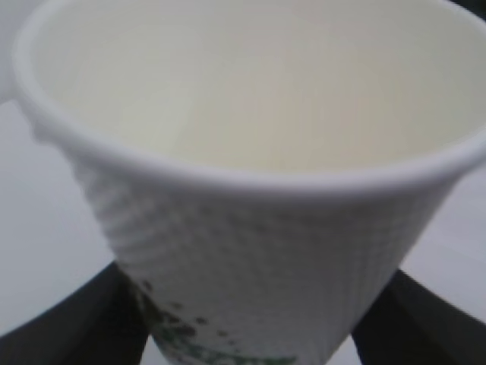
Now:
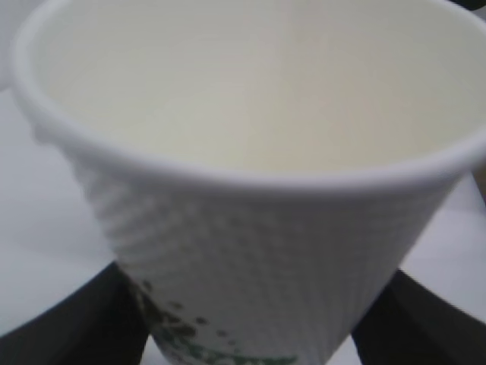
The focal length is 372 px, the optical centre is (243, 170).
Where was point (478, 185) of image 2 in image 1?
out of view
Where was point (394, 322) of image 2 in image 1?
on the gripper
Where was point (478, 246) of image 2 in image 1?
out of view
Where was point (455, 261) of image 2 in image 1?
out of view
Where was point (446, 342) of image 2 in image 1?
on the gripper
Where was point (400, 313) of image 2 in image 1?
on the gripper
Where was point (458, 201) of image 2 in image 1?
out of view
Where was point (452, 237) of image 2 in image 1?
out of view
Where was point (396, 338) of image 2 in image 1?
on the gripper
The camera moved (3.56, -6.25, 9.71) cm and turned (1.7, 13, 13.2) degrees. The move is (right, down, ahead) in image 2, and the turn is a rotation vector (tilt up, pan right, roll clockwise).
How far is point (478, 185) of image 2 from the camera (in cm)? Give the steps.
Match in image 1: out of view, so can't triangulate
Depth by eye ≈ 34.6 cm
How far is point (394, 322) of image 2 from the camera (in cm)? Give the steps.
Match in image 1: it moves with the camera, so can't triangulate
Depth by eye ≈ 8.1 cm
